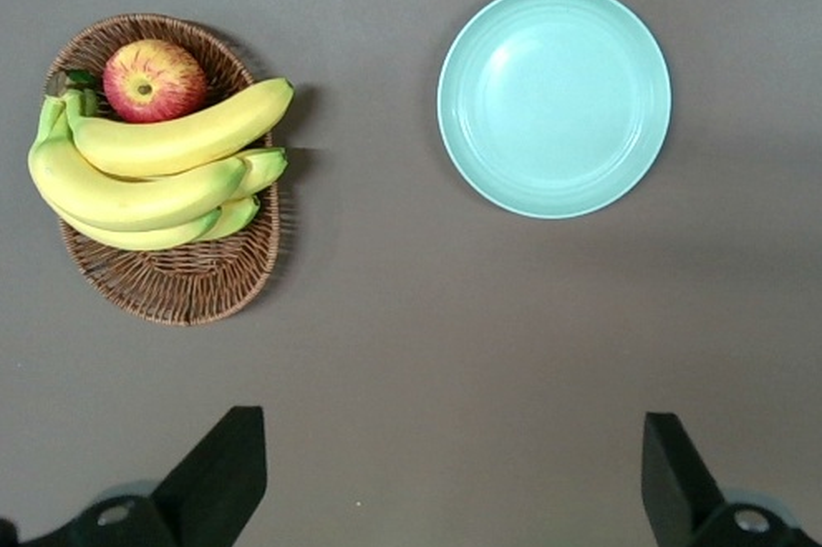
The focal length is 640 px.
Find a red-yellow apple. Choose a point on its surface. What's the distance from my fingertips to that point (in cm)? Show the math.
Where the fingertips would meet: at (455, 448), depth: about 16.4 cm
Red-yellow apple: at (153, 78), depth: about 51.0 cm
Ahead = object depth - fingertip depth = 51.0 - 16.4 = 34.6 cm
Right of the fingertips: about -26.3 cm
Down from the fingertips: about -16.4 cm
Total distance = sqrt(ahead^2 + right^2 + down^2) = sqrt(34.6^2 + (-26.3)^2 + (-16.4)^2) = 46.5 cm
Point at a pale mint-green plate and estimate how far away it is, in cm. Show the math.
Pixel: (554, 83)
Edges: (438, 101), (670, 101)
Size in the image = 670 - 438 = 232 px
Real size: about 19.8 cm
Distance = focal length * real size / size in the image = 640 * 19.8 / 232 = 54.6 cm
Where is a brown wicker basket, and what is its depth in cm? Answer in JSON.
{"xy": [194, 282], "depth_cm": 61.0}
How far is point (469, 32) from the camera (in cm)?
54.2
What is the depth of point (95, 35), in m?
0.543
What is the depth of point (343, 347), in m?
0.633
